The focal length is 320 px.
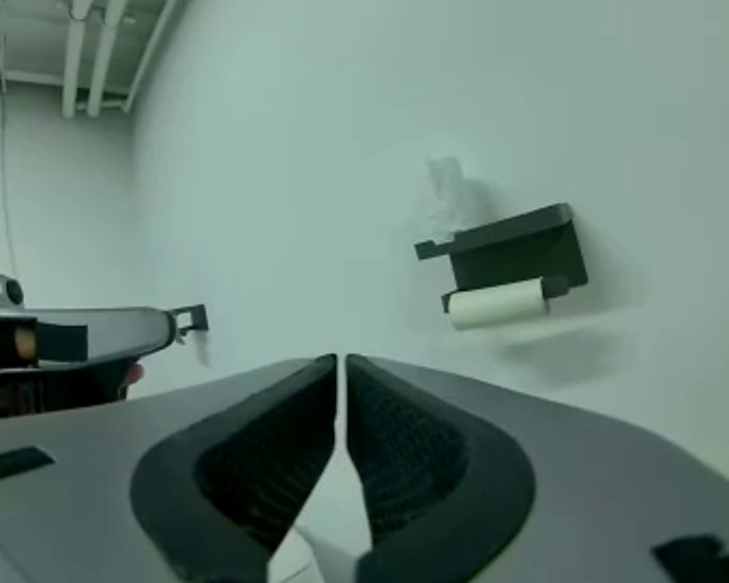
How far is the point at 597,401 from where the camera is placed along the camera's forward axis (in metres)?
0.370

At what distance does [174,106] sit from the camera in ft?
3.654

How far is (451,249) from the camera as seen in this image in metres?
0.359

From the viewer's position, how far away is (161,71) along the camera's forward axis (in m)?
1.229

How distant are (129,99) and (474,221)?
2.224 metres

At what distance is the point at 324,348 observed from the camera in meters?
0.681

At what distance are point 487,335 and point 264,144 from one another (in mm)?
636

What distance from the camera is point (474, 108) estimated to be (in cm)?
38.3

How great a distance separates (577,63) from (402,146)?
275 millimetres

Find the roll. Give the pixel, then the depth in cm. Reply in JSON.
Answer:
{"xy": [498, 301], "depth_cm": 33.4}

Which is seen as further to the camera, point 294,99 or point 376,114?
point 294,99

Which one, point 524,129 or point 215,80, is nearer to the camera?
point 524,129

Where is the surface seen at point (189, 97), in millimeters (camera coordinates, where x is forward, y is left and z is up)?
(994, 682, 718)

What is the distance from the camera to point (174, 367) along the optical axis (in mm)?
1469

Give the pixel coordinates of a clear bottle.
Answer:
(447, 193)

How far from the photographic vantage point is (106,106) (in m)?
1.522

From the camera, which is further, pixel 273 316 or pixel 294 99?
pixel 273 316

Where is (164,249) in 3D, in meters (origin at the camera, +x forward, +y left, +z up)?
(1.356, 0.931, 0.157)

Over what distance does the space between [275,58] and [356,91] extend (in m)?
0.312
